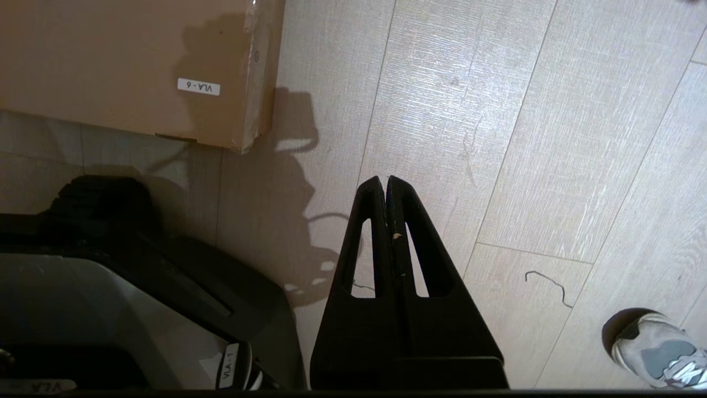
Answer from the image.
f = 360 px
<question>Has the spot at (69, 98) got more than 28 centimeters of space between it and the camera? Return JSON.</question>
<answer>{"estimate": true}</answer>
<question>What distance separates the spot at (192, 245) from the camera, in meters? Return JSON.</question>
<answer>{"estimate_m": 0.498}</answer>
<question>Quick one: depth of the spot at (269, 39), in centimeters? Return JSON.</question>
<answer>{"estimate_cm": 40.3}</answer>
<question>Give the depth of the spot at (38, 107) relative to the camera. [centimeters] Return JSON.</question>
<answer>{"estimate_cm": 36.9}</answer>
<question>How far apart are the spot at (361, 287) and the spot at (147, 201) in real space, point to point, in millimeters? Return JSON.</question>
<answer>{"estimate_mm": 347}</answer>
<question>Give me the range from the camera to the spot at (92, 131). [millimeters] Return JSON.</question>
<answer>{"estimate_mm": 492}</answer>
